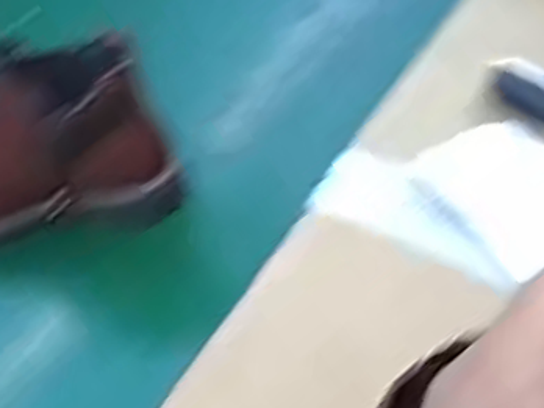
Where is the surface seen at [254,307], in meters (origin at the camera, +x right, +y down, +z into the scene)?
(-0.011, 0.066, 0.595)

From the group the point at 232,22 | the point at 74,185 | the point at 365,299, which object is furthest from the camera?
the point at 232,22

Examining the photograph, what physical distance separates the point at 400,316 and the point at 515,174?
14.9cm

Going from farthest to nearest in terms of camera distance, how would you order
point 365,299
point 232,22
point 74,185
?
point 232,22 > point 74,185 > point 365,299

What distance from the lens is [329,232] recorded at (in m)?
0.612

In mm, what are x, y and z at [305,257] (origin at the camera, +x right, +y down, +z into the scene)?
(22, 35, 607)

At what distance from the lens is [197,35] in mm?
1495

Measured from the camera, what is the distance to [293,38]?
1.447 metres

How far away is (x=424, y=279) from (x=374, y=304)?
0.036 meters

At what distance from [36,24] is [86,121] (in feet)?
2.858

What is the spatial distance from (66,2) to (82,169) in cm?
89.6

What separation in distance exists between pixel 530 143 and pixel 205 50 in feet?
2.972

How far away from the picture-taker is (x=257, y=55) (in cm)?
148.5

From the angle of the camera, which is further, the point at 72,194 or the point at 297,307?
the point at 72,194

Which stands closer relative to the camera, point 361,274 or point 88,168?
point 361,274

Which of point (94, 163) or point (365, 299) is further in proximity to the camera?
point (94, 163)

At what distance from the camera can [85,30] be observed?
150.1 centimetres

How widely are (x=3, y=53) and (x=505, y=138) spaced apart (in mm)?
353

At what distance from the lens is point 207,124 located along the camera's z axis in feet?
5.028

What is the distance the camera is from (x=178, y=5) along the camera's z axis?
4.872 feet

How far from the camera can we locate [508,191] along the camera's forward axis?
64.4cm

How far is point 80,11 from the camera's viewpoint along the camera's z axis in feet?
4.904

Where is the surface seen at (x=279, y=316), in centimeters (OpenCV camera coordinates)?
(0.5, 7.2, 59.1)
